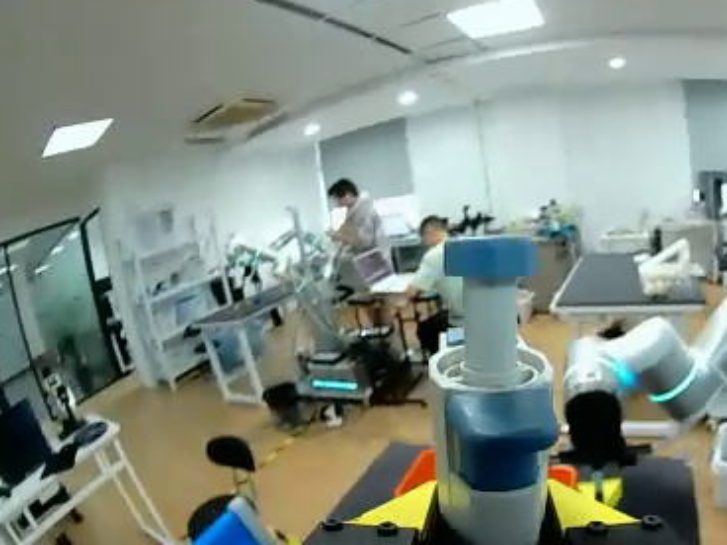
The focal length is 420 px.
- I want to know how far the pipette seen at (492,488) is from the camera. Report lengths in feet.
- Close to 0.2 feet.
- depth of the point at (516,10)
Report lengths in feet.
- Maybe 8.0 feet.
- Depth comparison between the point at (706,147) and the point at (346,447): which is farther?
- I'd go with the point at (706,147).
